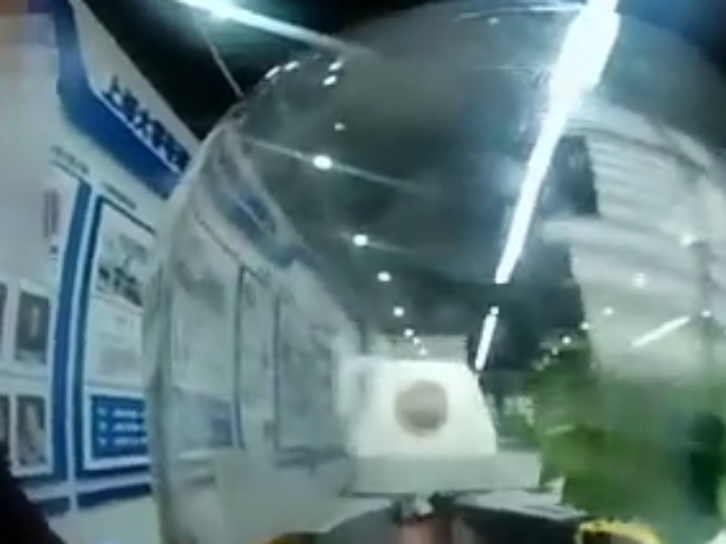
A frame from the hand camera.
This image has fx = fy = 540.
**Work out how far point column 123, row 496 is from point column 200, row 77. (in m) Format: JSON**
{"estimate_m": 2.13}

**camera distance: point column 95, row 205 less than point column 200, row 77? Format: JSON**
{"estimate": true}

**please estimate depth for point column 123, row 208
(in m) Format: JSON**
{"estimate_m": 2.26}

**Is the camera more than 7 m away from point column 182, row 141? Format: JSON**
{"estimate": false}

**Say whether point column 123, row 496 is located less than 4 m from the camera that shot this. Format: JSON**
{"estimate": true}

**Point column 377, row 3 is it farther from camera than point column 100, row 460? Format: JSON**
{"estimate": true}

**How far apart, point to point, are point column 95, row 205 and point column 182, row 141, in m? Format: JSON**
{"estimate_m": 0.86}

